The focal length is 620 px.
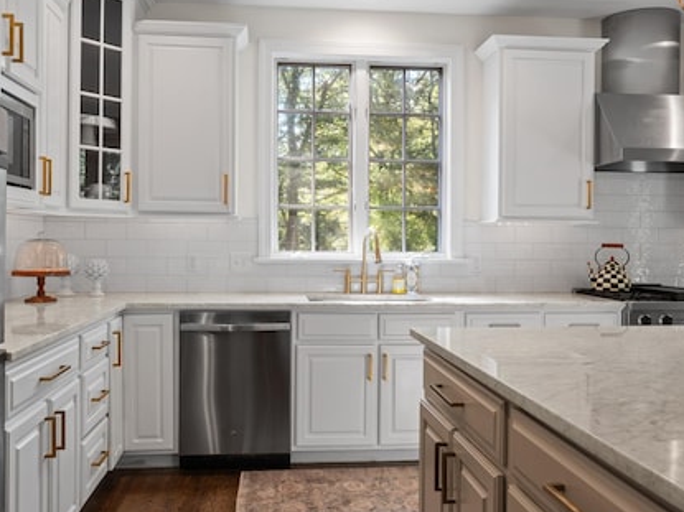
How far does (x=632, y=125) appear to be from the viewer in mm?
3673

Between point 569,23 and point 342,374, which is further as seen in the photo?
point 569,23

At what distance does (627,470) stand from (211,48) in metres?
3.23

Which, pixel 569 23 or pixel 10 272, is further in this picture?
pixel 569 23

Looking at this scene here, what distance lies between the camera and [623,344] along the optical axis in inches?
67.8

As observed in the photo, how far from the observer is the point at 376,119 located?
4101 mm

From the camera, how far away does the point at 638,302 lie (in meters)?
3.49

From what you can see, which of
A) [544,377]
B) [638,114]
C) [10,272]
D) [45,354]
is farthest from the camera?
[638,114]

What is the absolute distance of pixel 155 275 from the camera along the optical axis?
3.80 m

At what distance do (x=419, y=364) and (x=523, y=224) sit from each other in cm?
122

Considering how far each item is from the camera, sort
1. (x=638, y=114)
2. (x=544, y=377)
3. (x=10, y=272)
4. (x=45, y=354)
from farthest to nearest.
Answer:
(x=638, y=114), (x=10, y=272), (x=45, y=354), (x=544, y=377)

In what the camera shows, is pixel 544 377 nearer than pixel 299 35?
Yes

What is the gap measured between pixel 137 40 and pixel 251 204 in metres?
1.15

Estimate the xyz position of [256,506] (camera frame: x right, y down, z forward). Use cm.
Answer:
(-40, 115, 287)

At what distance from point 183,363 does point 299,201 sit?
1336 mm

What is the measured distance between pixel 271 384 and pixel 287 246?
3.42 ft

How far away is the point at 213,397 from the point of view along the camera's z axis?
3.27 m

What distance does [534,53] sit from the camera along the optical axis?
147 inches

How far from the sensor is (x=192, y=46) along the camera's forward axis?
3478 mm

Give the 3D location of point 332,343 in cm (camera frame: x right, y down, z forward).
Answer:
(-6, 47, 335)

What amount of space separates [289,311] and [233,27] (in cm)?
163

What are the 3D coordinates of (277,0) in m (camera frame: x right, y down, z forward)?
(-0.40, -1.56, 3.78)

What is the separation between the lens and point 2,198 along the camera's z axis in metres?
1.76
